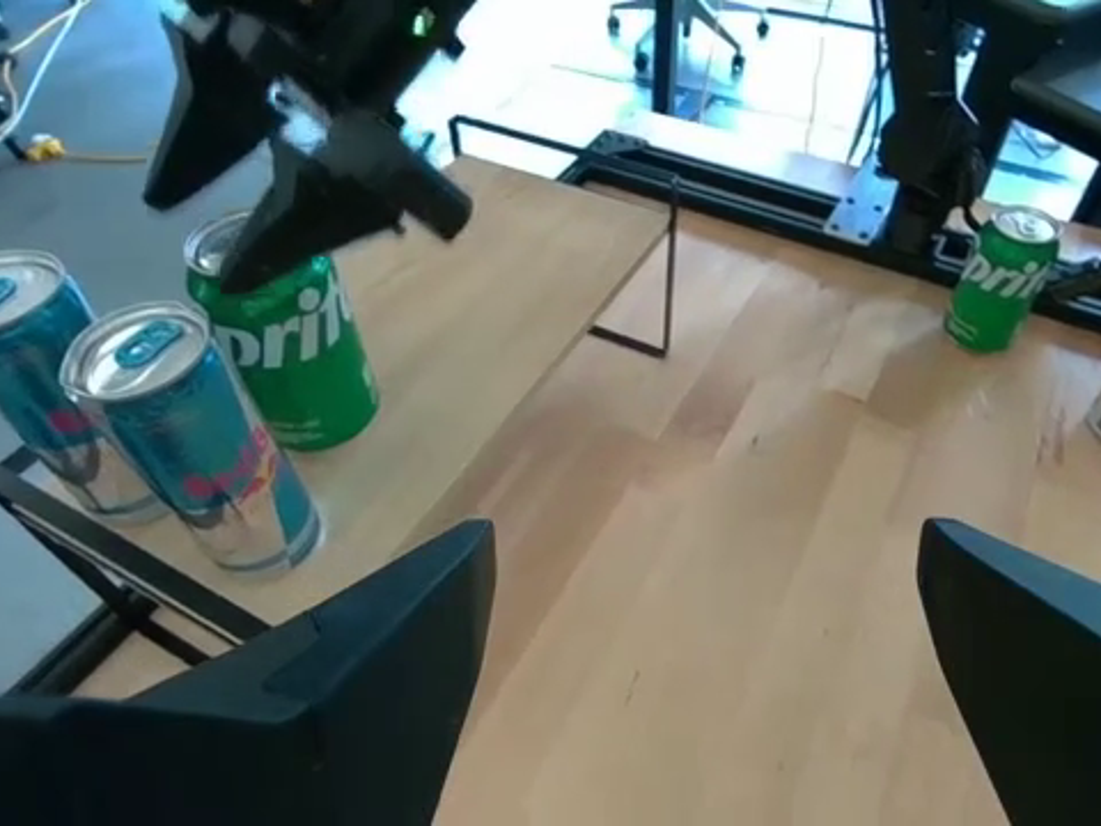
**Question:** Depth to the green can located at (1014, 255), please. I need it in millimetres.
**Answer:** 596 mm.

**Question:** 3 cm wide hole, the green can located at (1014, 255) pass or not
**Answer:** No.

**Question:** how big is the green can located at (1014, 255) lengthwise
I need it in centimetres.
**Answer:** 12.5 cm.

